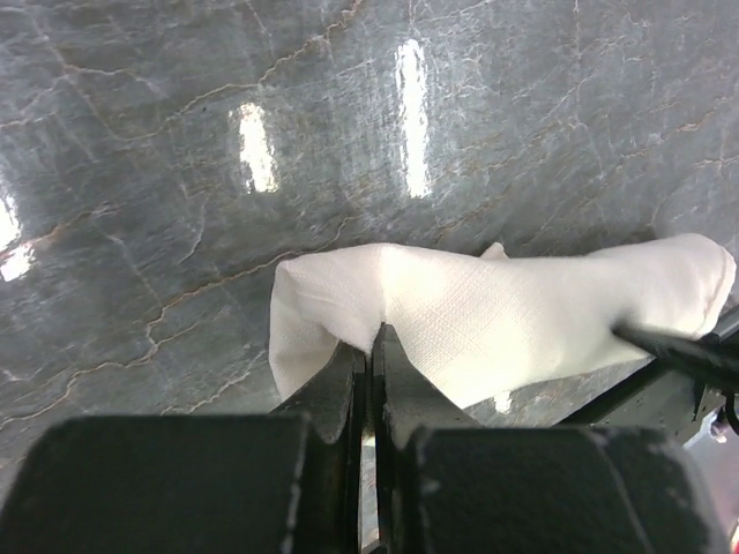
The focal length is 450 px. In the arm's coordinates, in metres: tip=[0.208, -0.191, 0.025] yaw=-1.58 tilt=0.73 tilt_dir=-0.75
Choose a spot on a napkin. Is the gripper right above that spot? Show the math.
Napkin: at (520, 323)
Where the gripper would land: (344, 313)
Gap right in the picture ~ 0.055 m
Gap up in the picture ~ -0.004 m
Picture right, in the arm's axes = (cos(yaw), sin(yaw)) = (cos(-1.58), sin(-1.58)) = (-0.009, -1.000)
Picture up, in the arm's axes = (-sin(yaw), cos(yaw)) = (1.000, -0.009)
Move = gap right * picture right + gap up * picture up = 0.055 * (-0.009, -1.000) + (-0.004) * (1.000, -0.009) = (-0.004, -0.055) m
Target = tip + move = (0.208, -0.191) + (-0.004, -0.055) = (0.204, -0.246) m
Length of the move = sqrt((-0.004)**2 + (-0.055)**2) = 0.055 m
Lined up (within 0.02 m)? 0.055 >= 0.02, so no
